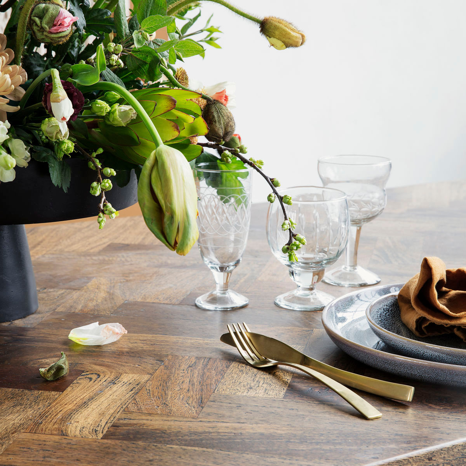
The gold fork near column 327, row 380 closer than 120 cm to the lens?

yes

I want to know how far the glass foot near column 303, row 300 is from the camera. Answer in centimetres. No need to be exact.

101

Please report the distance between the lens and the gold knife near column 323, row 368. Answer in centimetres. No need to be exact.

80

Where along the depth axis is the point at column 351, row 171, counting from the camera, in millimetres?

1108

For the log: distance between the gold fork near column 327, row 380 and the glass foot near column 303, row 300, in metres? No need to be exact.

0.24

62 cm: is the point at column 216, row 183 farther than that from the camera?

yes

